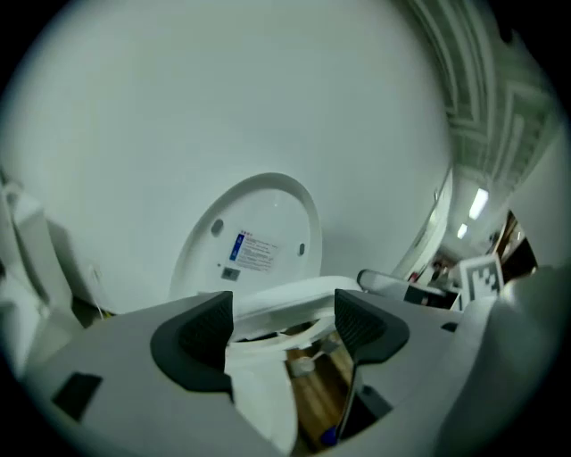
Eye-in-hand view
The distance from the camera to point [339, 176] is 46.9 cm.
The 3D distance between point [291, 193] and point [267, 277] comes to 27.9 cm.
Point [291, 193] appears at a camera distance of 39.0 cm.
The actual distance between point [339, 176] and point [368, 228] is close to 40.3 cm.
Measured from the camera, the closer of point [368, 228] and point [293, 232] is point [293, 232].
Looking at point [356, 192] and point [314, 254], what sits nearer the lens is point [314, 254].
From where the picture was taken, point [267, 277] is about 42.6 cm away.
